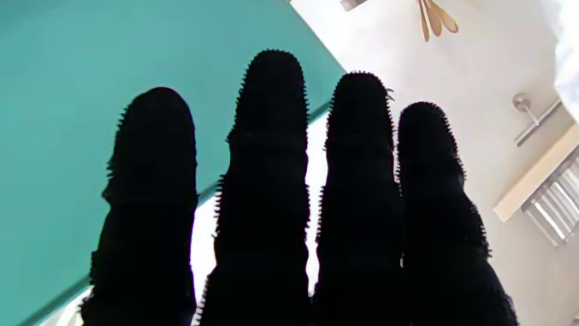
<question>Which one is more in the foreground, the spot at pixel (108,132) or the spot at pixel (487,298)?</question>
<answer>The spot at pixel (487,298).</answer>
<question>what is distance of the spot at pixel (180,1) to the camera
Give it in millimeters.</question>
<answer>Roughly 249 mm.</answer>
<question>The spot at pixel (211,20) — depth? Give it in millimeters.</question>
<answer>Roughly 251 mm.</answer>
